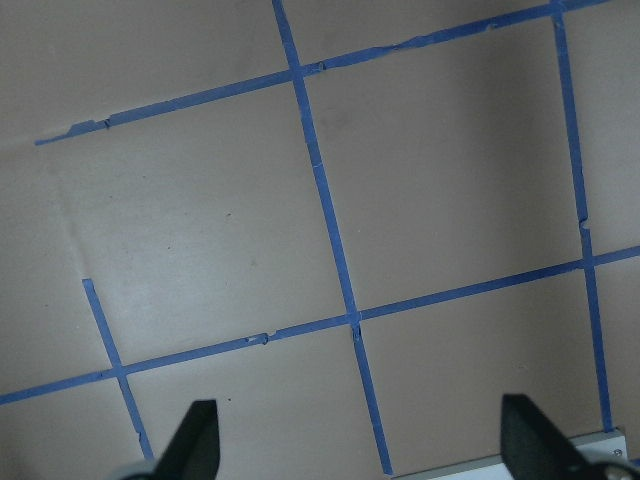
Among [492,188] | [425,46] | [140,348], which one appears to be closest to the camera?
[425,46]

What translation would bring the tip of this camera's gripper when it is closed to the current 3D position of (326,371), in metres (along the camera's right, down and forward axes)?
(-0.007, 0.078, 0.320)

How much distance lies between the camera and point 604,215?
1.475 feet

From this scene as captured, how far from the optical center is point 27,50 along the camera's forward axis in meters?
0.413

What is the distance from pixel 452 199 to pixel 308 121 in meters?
0.155

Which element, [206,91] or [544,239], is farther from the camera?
[544,239]

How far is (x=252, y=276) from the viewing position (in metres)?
0.459

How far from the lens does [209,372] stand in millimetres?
479

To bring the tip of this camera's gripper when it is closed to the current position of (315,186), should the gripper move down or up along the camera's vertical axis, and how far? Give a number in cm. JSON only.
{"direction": "up", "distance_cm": 10.8}

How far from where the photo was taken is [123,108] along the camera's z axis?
0.424 metres

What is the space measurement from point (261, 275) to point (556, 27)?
1.160 feet

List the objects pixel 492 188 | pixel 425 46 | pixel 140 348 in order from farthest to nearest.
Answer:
pixel 140 348
pixel 492 188
pixel 425 46

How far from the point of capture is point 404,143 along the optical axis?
43.4 cm

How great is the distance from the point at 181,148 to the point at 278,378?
24.9 cm

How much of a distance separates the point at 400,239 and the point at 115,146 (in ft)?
0.926

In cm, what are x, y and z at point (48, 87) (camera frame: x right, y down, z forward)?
(-24.8, -13.8, 42.0)

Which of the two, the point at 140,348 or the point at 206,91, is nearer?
the point at 206,91

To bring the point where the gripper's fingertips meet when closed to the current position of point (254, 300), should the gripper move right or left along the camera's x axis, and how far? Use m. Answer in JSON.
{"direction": "left", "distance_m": 0.079}

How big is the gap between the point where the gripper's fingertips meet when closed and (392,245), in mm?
304

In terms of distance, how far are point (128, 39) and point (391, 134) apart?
9.86 inches

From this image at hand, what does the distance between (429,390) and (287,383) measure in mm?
149

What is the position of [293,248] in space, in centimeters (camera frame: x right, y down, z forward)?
(-2.8, 0.8, 45.3)

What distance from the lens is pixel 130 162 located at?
0.435m

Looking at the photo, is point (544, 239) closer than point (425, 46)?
No

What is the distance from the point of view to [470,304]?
1.533ft

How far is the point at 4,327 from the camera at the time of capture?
467 millimetres

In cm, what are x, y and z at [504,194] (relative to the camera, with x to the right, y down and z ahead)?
(17.4, -4.4, 44.5)
